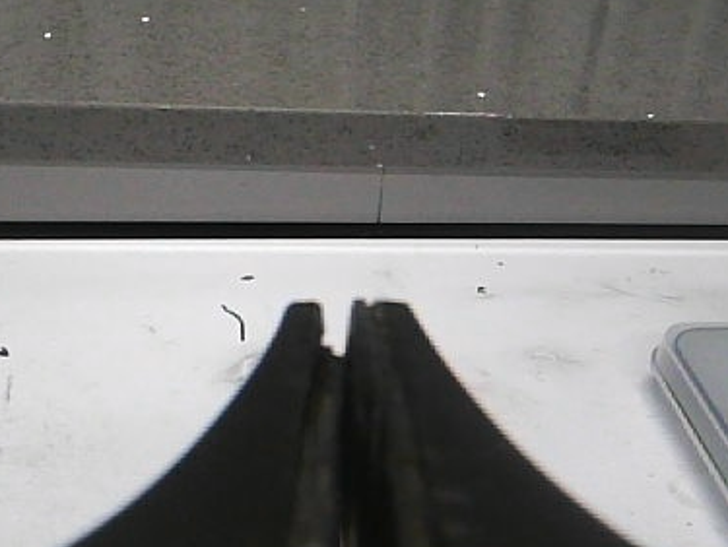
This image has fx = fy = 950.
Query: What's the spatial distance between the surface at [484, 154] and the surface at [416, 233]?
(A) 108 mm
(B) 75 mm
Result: B
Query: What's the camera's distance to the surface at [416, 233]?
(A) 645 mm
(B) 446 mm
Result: A
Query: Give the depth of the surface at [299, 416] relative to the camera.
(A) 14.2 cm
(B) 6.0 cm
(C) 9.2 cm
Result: C
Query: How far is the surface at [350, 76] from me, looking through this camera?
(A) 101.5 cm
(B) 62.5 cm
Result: B
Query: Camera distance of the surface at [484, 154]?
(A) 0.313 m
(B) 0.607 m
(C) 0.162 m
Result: B
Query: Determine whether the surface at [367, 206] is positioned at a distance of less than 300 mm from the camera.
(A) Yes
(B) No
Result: B
